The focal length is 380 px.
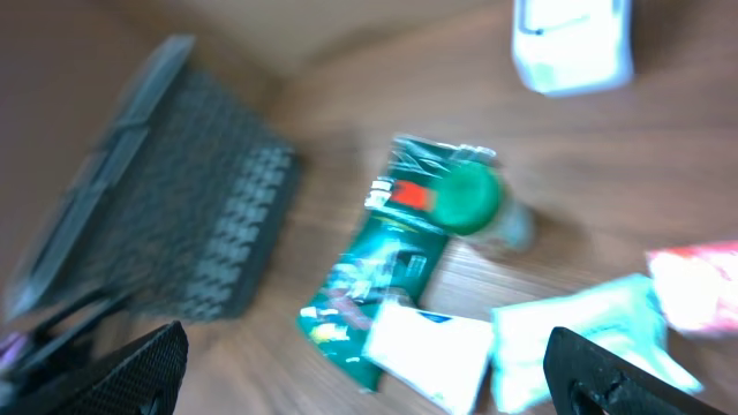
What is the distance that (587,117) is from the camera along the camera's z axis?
0.374 meters

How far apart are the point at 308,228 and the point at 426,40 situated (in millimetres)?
371

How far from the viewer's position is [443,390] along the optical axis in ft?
1.073

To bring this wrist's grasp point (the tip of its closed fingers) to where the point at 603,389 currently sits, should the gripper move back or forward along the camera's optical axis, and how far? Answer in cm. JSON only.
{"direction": "back", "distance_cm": 2.3}

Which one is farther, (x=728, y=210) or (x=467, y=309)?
(x=467, y=309)

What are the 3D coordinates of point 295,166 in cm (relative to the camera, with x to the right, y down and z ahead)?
(-13.0, -7.4, 70.1)

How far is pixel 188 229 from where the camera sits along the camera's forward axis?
54.6 centimetres

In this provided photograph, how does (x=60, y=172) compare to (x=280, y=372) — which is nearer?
(x=280, y=372)

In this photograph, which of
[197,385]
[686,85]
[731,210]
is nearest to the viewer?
[731,210]

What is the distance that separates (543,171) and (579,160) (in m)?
0.033

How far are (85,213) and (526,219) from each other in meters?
0.512

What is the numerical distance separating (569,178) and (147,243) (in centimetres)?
52.0

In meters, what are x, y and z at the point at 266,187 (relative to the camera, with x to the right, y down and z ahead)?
(-0.171, -0.033, 0.649)

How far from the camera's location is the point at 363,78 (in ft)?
2.326

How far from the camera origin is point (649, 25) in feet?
1.226

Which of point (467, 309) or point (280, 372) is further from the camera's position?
point (280, 372)

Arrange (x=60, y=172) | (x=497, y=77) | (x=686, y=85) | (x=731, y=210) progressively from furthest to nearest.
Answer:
(x=60, y=172), (x=497, y=77), (x=686, y=85), (x=731, y=210)

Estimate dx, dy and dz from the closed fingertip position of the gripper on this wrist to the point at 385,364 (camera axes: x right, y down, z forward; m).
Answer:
(0.020, 0.122, 0.274)

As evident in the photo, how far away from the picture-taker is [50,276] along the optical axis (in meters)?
0.434

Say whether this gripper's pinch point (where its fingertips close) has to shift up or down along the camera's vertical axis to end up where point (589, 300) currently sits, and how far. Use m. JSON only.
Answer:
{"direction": "down", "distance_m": 0.036}

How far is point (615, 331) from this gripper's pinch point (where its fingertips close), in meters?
0.235

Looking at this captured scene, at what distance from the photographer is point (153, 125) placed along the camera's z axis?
19.82 inches

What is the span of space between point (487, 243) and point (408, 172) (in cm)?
16.9

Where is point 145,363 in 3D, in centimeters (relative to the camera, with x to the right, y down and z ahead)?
(-4.6, 3.3, 7.8)

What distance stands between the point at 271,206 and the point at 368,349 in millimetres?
347

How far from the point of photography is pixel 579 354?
0.262 ft

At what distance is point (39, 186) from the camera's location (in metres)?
0.729
